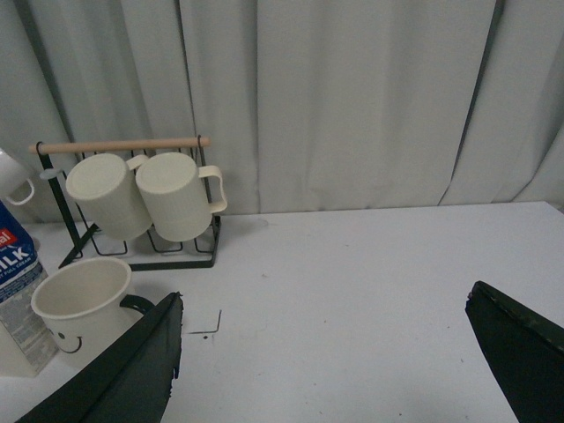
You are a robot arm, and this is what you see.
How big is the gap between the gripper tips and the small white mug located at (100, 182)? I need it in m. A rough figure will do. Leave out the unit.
0.40

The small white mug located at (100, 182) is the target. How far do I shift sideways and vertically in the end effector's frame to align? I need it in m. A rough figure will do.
left: 0.23 / down: 0.11

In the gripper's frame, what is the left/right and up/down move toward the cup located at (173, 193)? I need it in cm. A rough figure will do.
left: 14 / down: 12

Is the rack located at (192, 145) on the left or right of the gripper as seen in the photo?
left

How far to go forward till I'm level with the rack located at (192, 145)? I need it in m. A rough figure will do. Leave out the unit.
0.39

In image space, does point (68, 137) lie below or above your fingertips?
above

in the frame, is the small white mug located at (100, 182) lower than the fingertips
no

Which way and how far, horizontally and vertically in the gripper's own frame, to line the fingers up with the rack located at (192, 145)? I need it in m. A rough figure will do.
left: 0.13 / down: 0.09

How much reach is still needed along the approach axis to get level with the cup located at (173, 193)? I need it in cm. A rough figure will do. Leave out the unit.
30

